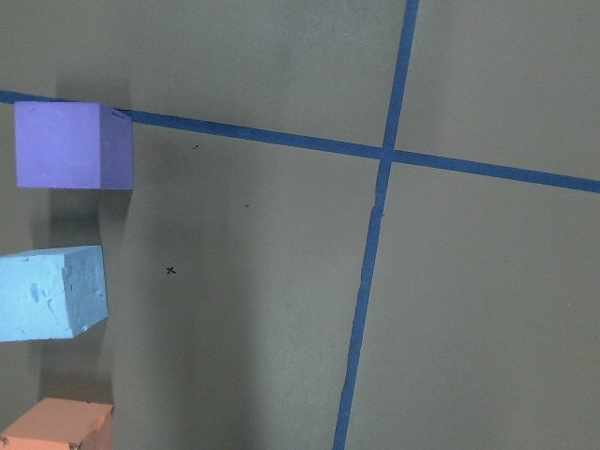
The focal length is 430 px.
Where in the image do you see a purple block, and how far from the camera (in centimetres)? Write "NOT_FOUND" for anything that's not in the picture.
x=70, y=145, 30.4 centimeters
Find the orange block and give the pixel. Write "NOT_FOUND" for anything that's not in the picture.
x=57, y=424
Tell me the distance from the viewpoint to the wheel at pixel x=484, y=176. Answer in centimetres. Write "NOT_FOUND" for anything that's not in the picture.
NOT_FOUND
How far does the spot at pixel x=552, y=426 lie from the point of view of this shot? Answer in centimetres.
38.2 centimeters
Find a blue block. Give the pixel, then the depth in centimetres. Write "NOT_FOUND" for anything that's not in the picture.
x=52, y=292, 30.2 centimeters
